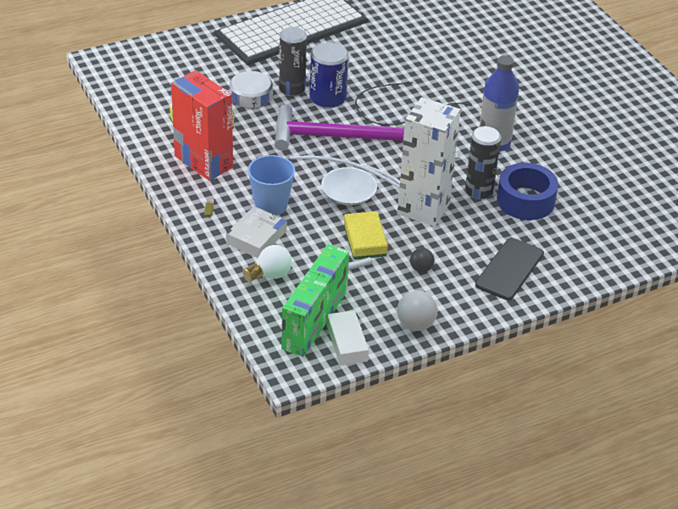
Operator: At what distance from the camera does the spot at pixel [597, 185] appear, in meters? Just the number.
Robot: 2.70
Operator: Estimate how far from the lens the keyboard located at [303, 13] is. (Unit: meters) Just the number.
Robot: 3.06
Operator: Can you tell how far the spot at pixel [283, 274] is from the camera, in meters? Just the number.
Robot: 2.46
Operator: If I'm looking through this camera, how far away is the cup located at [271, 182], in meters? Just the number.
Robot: 2.63
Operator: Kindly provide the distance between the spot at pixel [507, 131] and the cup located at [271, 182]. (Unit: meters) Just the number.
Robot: 0.47
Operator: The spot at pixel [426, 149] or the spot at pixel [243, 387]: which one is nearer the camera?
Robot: spot at pixel [426, 149]
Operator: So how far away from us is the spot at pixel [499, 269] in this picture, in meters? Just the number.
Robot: 2.51
